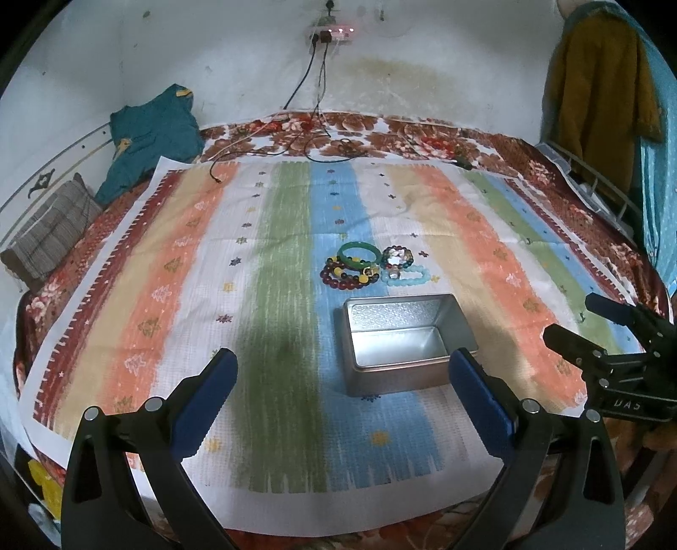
Could you estimate how far point (273,438) is from the camera?
a) 0.06 metres
b) 0.46 metres
c) 0.12 metres
d) 0.23 metres
d)
Any idea how far point (344,154) is from point (329,195)?
a) 1.24 metres
b) 0.77 metres
c) 0.30 metres
d) 0.48 metres
c)
Which sits in front relative to the camera, point (370,323) or point (344,154)?
a) point (344,154)
b) point (370,323)
b)
what depth is point (329,195) at
a) 2.37 metres
b) 1.19 metres
c) 0.59 metres
c)
depth of point (483,229)
a) 0.54 metres
b) 0.14 metres
c) 0.22 metres
d) 0.35 metres
a)
I want to know how far point (364,155) is from the camera.
a) 0.40 metres
b) 0.80 metres
c) 0.20 metres
d) 1.60 metres
b)
